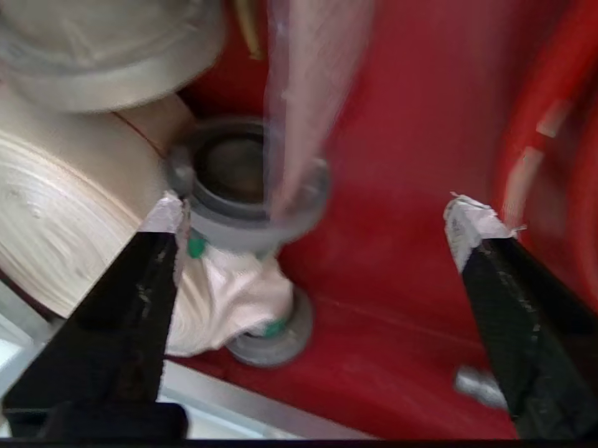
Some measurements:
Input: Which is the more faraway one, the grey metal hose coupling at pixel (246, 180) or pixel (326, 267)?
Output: pixel (326, 267)
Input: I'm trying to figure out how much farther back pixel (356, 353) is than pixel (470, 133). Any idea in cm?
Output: 18.4
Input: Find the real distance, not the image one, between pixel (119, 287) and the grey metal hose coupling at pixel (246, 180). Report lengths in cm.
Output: 17.1
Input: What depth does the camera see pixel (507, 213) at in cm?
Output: 21.7
